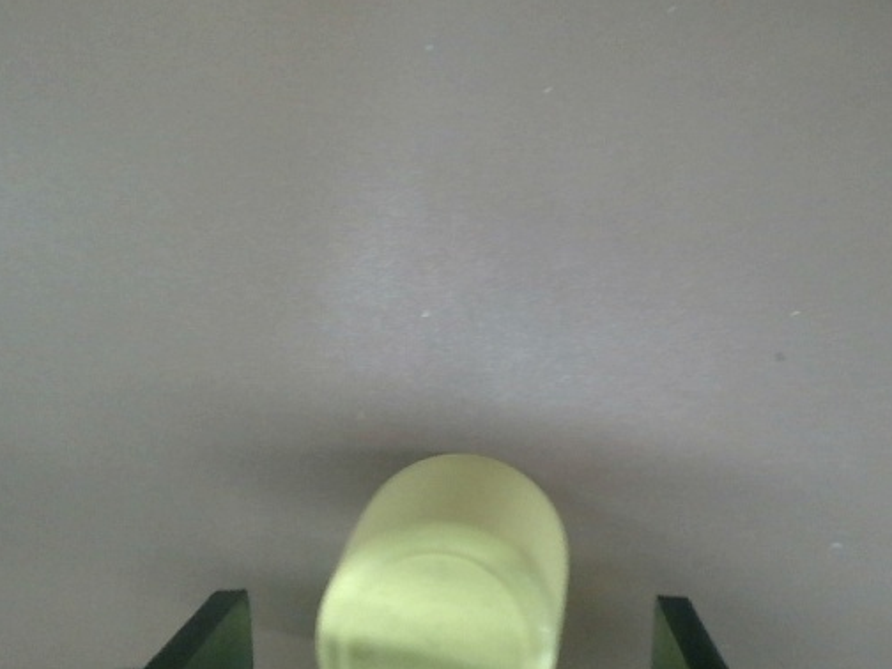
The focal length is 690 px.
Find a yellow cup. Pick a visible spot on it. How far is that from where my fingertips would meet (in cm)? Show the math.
Where the fingertips would meet: pixel (458, 613), depth: about 16.4 cm
Yellow cup: pixel (446, 592), depth: about 14.9 cm
Ahead = object depth - fingertip depth = 14.9 - 16.4 = -1.5 cm
Right of the fingertips: about -0.2 cm
Down from the fingertips: about -1.0 cm
Straight-line distance = sqrt(ahead^2 + right^2 + down^2) = sqrt((-1.5)^2 + (-0.2)^2 + (-1.0)^2) = 1.8 cm
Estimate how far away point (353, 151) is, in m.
0.24
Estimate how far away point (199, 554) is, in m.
0.24
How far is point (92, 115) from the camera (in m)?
0.25
